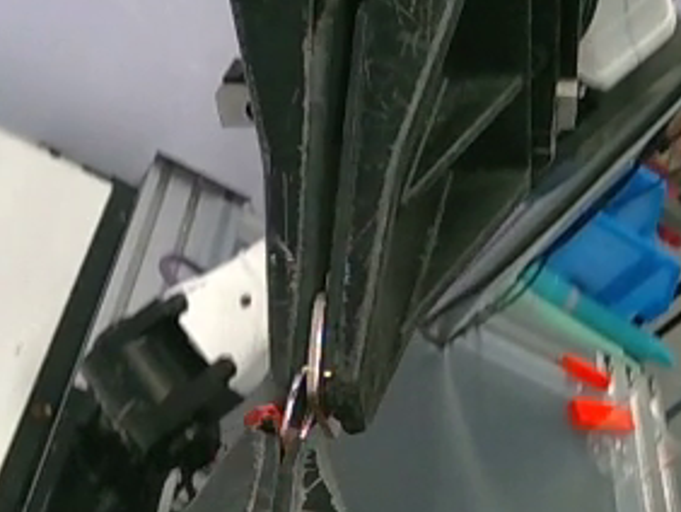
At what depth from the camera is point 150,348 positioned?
0.518 metres

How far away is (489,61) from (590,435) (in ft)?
2.617

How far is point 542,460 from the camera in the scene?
34.00 inches

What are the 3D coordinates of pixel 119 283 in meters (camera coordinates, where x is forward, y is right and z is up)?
(0.725, -0.169, -0.022)

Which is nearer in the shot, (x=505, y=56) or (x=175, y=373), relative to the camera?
(x=505, y=56)

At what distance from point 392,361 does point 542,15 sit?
0.245 ft

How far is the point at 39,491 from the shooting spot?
582 mm

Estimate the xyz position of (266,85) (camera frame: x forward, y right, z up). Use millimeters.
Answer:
(158, -12, 27)

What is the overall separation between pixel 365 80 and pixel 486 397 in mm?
752

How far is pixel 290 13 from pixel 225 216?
2.236ft

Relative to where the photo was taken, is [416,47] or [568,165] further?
[568,165]

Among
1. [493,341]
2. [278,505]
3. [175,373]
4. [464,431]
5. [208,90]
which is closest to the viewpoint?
[278,505]

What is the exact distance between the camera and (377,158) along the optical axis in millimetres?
151

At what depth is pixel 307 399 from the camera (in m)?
0.147

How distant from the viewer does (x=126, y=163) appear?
83.0cm

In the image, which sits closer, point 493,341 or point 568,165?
point 568,165

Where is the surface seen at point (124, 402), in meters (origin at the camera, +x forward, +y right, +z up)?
(0.520, -0.120, -0.081)

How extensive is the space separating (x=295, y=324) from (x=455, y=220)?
51 millimetres

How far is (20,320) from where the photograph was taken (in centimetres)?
66.1

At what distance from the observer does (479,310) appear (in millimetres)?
865

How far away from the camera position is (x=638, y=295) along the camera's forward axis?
108.0 centimetres

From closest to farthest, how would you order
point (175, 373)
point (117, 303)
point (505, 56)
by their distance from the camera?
1. point (505, 56)
2. point (175, 373)
3. point (117, 303)

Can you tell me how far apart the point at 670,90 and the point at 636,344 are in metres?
0.427
